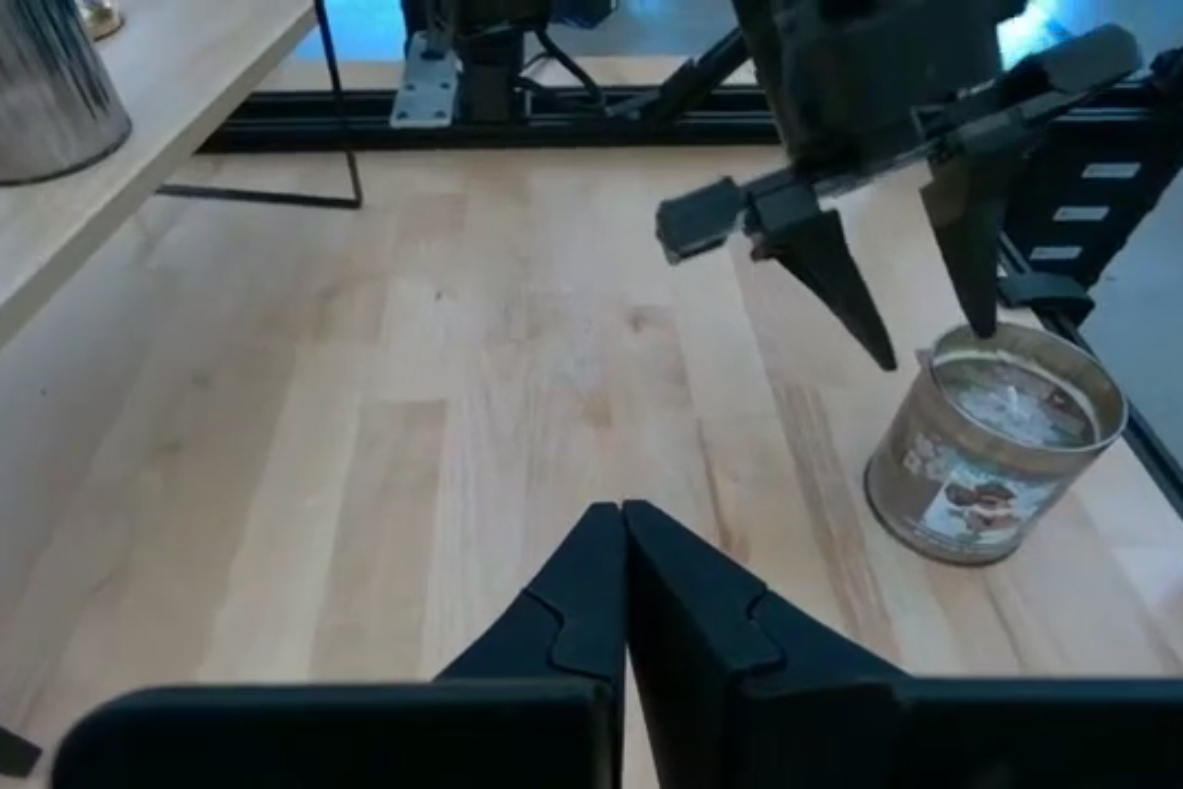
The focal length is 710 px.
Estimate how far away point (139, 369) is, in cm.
42.5
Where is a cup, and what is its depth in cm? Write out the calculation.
Location: (1015, 413)
Edge pixels: (894, 535), (1068, 344)
Size in the image = √((1068 - 894)² + (535 - 344)²) = 258 px
Real size ≈ 11.4 cm
Distance from the camera = focal length · real size / size in the image = 710 · 11.4 / 258 = 31.4 cm
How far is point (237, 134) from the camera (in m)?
0.593
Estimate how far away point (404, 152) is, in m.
0.594
